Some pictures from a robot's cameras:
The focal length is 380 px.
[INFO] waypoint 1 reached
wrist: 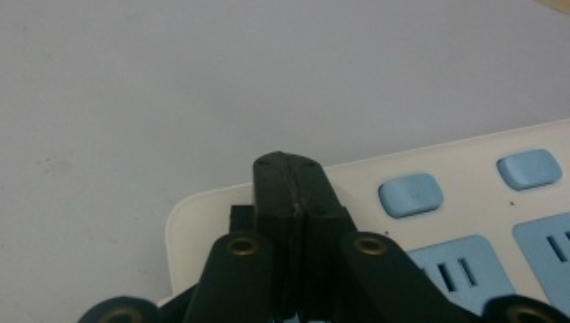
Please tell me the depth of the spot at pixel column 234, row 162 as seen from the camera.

About 0.150 meters.

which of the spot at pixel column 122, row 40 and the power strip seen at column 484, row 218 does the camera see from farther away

The spot at pixel column 122, row 40.

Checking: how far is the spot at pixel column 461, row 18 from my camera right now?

About 0.206 meters.

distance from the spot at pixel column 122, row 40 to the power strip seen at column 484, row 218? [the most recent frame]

About 0.162 meters.

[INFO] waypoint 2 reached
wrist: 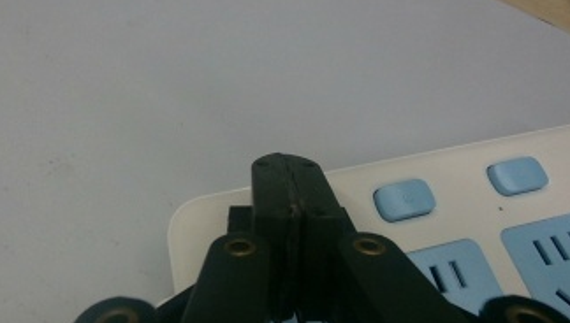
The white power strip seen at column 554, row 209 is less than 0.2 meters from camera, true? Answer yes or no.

Yes.

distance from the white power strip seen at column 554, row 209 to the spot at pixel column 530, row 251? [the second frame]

About 0.019 meters.

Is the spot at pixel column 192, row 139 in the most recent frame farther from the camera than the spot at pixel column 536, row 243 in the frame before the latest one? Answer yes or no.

Yes.

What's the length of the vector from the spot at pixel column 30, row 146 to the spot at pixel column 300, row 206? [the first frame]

About 0.121 meters.

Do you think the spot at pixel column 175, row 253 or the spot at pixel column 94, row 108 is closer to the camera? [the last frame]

The spot at pixel column 175, row 253.

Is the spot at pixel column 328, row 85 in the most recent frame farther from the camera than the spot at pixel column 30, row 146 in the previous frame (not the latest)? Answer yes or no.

Yes.

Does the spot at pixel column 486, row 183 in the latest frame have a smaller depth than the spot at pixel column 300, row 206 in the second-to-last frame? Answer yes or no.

No.

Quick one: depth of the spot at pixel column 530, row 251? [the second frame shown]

About 0.122 meters.

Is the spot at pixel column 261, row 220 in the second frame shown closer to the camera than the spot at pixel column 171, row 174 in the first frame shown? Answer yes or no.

Yes.

